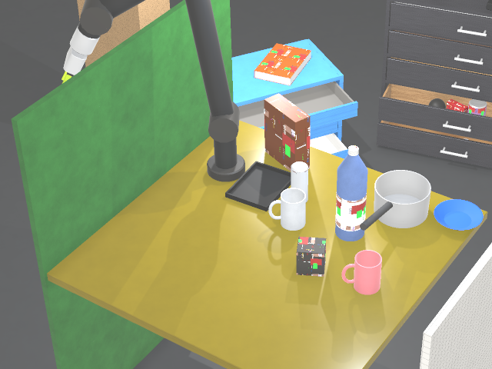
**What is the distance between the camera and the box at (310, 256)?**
3.19 m.

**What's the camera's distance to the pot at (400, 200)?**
The depth is 3.50 m.

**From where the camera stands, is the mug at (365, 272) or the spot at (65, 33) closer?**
The nearer one is the mug at (365, 272).

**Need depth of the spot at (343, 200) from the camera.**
It's about 3.27 m away.

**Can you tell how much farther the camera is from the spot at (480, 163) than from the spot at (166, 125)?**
I'd say 1.17 m.

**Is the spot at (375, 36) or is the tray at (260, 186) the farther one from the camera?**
Looks like the spot at (375, 36).

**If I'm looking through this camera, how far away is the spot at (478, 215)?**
Maybe 3.41 m.

